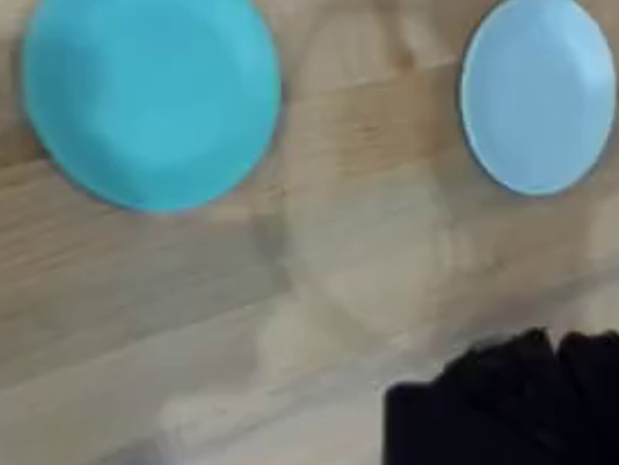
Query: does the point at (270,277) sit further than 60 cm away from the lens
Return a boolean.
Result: False
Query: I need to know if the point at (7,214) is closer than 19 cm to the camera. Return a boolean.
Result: False
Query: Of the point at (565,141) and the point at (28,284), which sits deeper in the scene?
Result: The point at (565,141)
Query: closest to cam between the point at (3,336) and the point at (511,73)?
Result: The point at (3,336)
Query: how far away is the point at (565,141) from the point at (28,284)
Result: 31.0 cm
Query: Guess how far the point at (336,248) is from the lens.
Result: 43.4 cm
